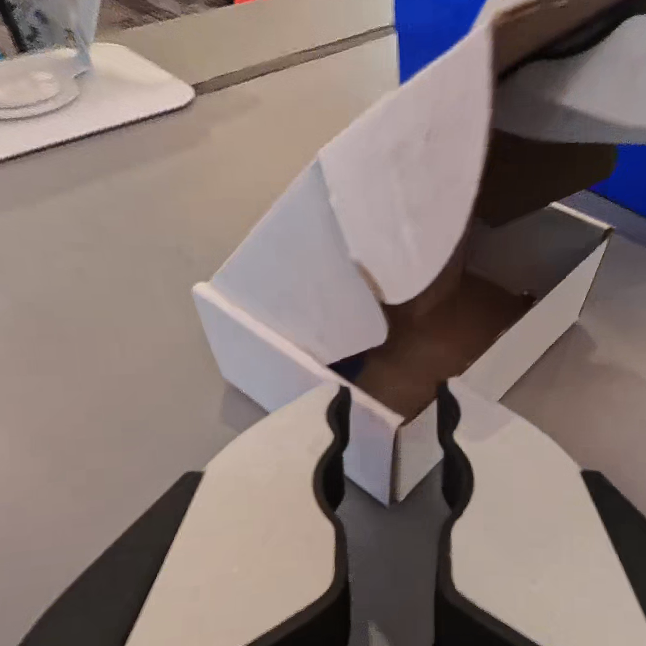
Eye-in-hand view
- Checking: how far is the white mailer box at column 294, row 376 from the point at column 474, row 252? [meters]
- 0.139 m
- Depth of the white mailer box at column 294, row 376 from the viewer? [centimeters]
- 17.9 cm
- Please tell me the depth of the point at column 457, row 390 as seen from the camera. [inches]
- 4.5 in
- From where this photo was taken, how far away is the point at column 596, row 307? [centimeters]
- 26.4 cm
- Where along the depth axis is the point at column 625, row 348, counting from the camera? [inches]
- 9.5 in
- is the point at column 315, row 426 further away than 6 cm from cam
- Yep
